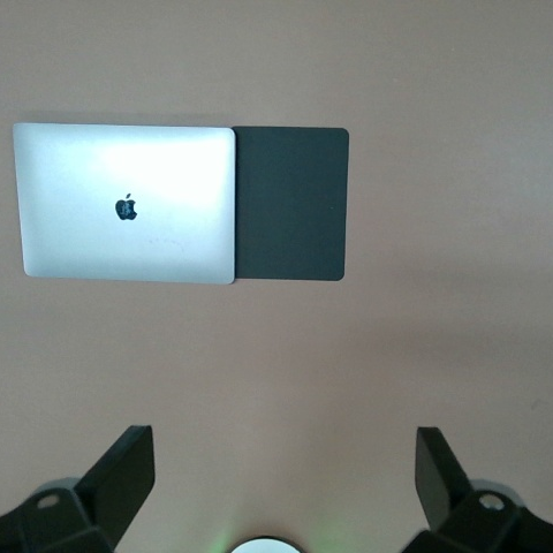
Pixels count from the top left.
To tow the laptop lid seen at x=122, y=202 further from the centre of the photo, which side of it should the rope be tied to, left or right?
Left
Which image half, right or left, should the arm drop a lid in so it shares a side with the laptop lid?
Left
